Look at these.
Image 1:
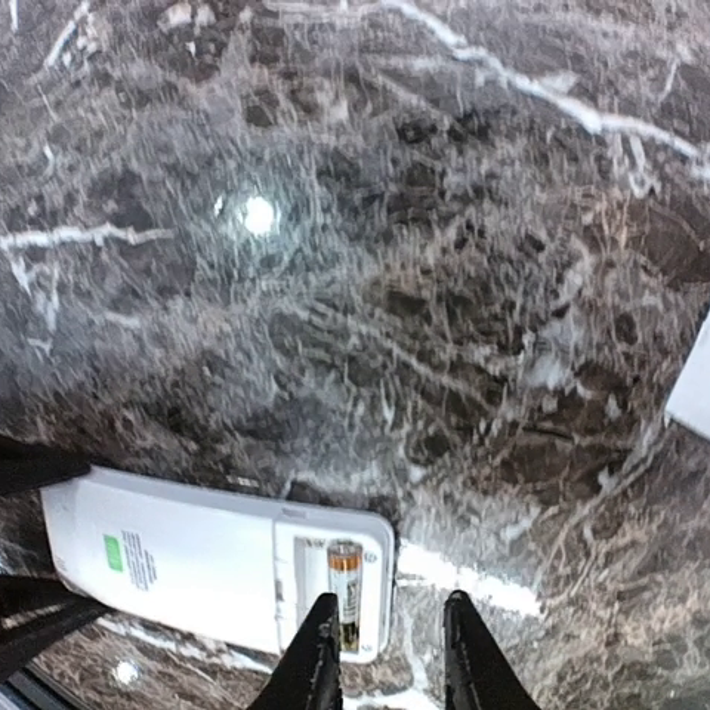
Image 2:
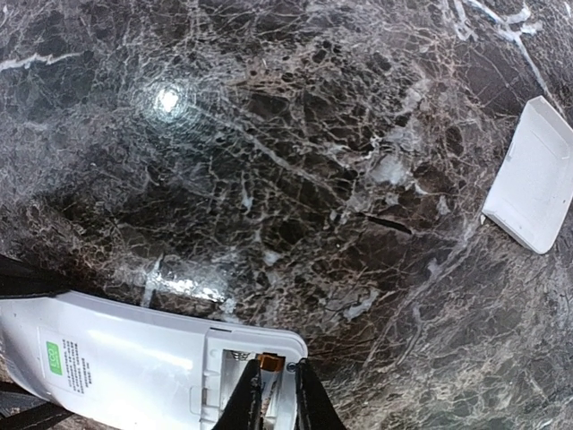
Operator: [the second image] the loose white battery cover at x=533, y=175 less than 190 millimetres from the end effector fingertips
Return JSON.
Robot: {"value": true}
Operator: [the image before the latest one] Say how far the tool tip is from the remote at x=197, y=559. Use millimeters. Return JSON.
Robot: {"value_mm": 89}
